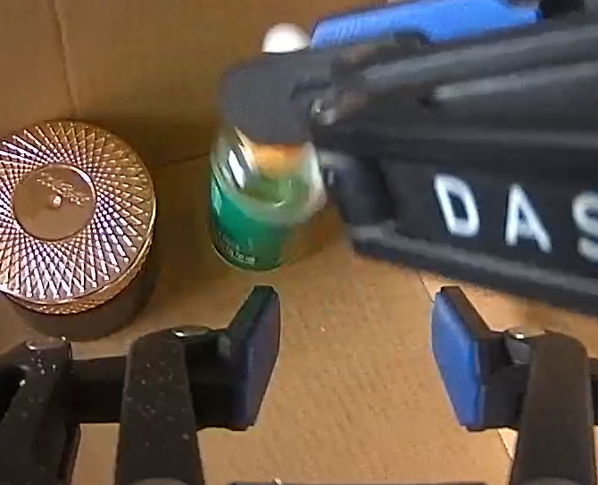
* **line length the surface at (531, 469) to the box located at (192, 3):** 15.3 centimeters
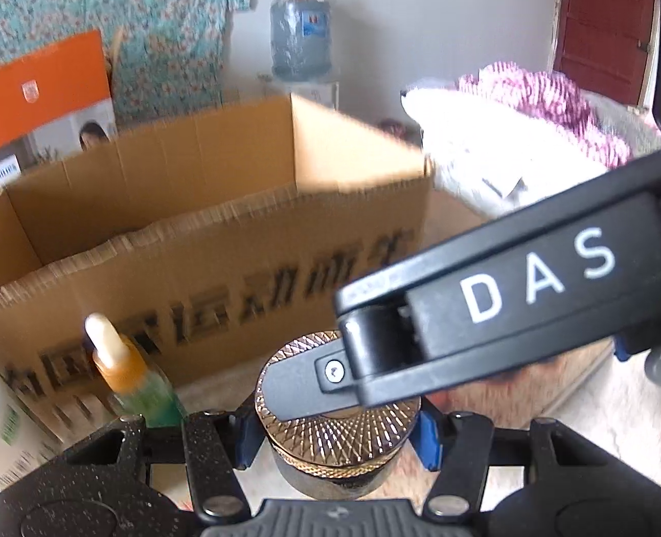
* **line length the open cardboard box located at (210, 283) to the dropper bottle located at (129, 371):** 6.3 centimeters
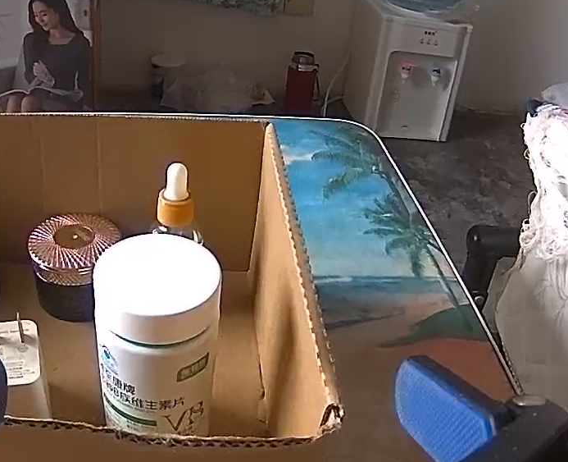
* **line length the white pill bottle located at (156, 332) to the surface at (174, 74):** 160.7 centimeters
